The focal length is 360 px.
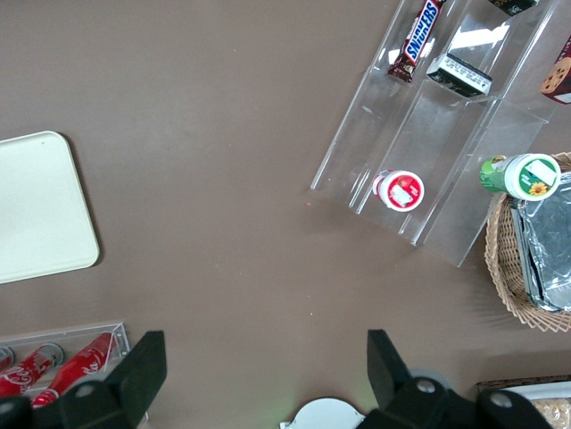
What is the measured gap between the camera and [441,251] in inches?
22.10

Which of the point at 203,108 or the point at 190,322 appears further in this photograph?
the point at 190,322

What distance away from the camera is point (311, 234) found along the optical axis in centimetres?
62.5

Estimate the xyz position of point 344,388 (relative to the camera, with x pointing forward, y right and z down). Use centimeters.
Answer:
(68.3, 10.3, 33.9)

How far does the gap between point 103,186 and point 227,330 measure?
340 millimetres

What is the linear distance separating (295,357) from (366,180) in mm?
356

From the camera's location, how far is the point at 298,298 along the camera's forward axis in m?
0.648

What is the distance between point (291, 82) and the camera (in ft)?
1.903

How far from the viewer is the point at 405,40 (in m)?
0.496

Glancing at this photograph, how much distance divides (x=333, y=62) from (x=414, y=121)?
0.539 feet

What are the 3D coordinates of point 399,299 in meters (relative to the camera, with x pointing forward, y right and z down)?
(0.645, 0.197, 0.160)

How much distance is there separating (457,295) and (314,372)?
0.300m

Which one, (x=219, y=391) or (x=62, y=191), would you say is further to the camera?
(x=219, y=391)

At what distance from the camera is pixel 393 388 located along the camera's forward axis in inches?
4.14

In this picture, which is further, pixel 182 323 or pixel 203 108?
pixel 182 323

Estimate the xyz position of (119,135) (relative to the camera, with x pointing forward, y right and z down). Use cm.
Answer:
(60.2, -28.9, -12.9)

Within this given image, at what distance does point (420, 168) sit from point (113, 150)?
1.712 feet

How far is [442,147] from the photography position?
591mm

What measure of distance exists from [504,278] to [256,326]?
0.428 metres

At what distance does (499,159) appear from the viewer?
45.2 centimetres

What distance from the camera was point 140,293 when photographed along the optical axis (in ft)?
2.141
